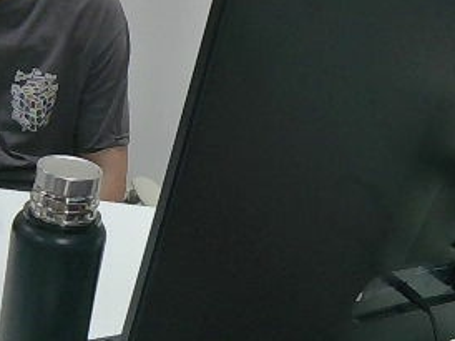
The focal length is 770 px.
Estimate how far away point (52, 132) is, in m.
1.252
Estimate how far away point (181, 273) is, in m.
0.432
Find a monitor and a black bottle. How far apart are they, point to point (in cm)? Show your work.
Monitor: pixel (394, 62), depth ≈ 43.9 cm
Black bottle: pixel (57, 232), depth ≈ 56.5 cm
Offset in the image plane ≈ 24.7 cm
Depth offset = 56.5 - 43.9 = 12.6 cm
Total distance = sqrt(offset in the image plane^2 + depth offset^2) = sqrt(24.7^2 + 12.6^2) = 27.7 cm
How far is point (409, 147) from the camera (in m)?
0.486
